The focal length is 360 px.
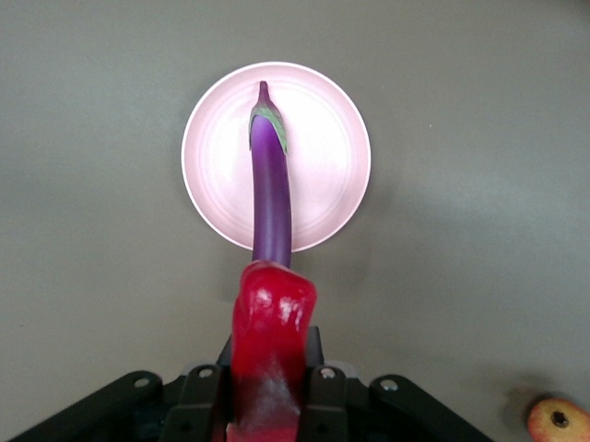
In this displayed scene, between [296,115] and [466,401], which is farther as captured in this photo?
[466,401]

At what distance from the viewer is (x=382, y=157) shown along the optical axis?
404mm

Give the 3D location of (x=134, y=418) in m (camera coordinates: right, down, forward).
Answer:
(-0.047, 0.056, 0.102)

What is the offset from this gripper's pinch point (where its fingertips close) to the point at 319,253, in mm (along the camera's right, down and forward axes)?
(36, -29, 256)

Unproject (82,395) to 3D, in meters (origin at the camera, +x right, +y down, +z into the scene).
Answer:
(-0.265, 0.210, 0.436)

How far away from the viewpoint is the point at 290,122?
38.7 centimetres

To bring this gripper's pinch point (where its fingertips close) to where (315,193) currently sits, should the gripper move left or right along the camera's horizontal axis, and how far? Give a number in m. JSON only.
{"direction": "right", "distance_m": 0.030}

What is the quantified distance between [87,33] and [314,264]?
1.135 feet

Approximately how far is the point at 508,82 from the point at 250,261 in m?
0.355

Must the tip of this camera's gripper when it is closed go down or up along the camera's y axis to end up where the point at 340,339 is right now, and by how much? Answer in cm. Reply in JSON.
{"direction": "down", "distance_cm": 7.9}

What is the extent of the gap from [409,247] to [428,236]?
0.083ft

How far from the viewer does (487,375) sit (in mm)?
458

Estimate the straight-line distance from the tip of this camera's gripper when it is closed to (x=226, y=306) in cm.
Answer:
27.4

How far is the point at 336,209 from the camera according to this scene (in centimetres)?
40.0

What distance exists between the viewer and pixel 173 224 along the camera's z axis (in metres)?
0.405

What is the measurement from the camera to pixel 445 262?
43.0cm

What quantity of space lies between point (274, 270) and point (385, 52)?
351mm

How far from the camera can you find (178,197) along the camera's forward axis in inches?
15.76

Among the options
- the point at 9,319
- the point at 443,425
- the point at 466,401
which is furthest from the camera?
the point at 466,401

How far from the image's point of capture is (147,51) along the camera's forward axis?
1.221 ft

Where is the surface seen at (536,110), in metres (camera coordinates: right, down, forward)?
(0.272, -0.131, 0.403)

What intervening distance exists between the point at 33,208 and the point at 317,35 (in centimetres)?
36.5

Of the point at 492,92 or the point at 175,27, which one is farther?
the point at 492,92

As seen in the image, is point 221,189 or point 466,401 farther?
point 466,401

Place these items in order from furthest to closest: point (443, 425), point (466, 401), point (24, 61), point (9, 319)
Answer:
point (466, 401)
point (9, 319)
point (24, 61)
point (443, 425)

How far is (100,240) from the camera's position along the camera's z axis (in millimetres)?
404

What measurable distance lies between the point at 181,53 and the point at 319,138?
0.171m
